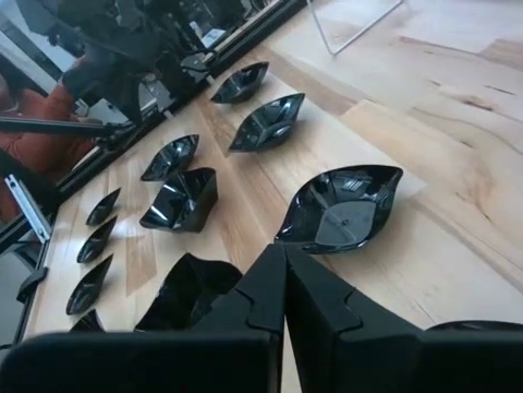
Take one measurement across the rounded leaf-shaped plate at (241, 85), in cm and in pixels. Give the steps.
Actual size ≈ 9.2 cm
Edge pixels: (223, 103), (264, 62)
Size in the image = sqrt((264 - 223)^2 + (103 - 62)^2) = 58 px
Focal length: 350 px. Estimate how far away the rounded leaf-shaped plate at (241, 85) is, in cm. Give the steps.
Depth = focal length * actual size / size in the image = 350 * 9.2 / 58 = 55.5 cm
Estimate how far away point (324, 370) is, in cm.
6.7
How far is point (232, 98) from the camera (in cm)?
57.0
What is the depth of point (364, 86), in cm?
39.5
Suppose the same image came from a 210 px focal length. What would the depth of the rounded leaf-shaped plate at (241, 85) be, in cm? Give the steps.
Depth = focal length * actual size / size in the image = 210 * 9.2 / 58 = 33.3 cm
